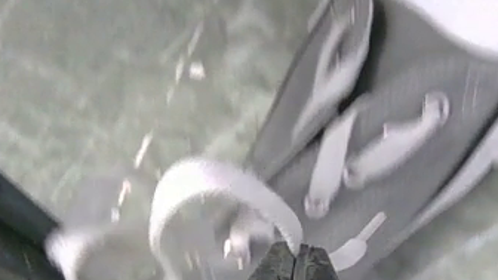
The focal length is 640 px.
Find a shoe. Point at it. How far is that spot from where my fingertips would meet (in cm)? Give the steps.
Where the fingertips would meet: pixel (299, 264), depth ≈ 14.9 cm
Shoe: pixel (432, 54), depth ≈ 20.5 cm
Ahead = object depth - fingertip depth = 20.5 - 14.9 = 5.6 cm
Right of the fingertips ≈ 4.0 cm
Down from the fingertips ≈ -6.0 cm
Total distance = √(ahead² + right² + down²) = √(5.6² + 4.0² + (-6.0)²) = 9.1 cm
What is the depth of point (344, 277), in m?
0.224
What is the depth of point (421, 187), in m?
0.214
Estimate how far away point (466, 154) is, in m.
0.216
